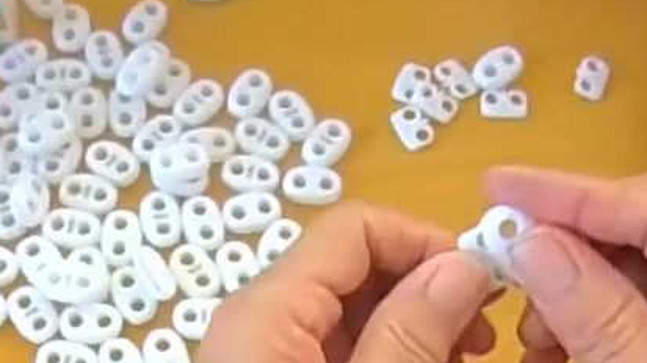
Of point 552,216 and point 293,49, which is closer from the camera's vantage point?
point 552,216

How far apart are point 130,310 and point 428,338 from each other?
0.132 metres

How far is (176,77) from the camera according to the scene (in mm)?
389

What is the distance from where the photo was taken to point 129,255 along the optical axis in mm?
351

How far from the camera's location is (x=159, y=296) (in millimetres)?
345

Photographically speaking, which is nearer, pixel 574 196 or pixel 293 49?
pixel 574 196

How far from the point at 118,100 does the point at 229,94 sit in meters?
0.045

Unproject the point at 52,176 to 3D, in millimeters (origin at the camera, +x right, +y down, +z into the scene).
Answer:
(-104, -2, 363)

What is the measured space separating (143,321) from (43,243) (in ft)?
0.161

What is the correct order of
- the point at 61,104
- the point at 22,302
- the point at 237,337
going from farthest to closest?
1. the point at 61,104
2. the point at 22,302
3. the point at 237,337

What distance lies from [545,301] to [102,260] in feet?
0.550

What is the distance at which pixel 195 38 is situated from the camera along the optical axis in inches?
15.67

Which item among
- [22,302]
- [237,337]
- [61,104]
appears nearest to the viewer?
[237,337]

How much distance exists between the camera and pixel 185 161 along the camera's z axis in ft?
1.197

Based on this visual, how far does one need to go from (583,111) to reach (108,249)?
0.197 m

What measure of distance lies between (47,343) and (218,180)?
0.293 ft

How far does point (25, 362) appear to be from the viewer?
33.5cm

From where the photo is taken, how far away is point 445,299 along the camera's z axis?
258mm

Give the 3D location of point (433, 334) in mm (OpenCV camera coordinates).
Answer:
(29, 41, 256)

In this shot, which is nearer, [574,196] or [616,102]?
[574,196]

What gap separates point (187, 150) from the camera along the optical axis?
1.205 ft

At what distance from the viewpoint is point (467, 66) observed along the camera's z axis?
15.80 inches

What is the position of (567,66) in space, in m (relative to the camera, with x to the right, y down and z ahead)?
(0.100, -0.047, 0.406)
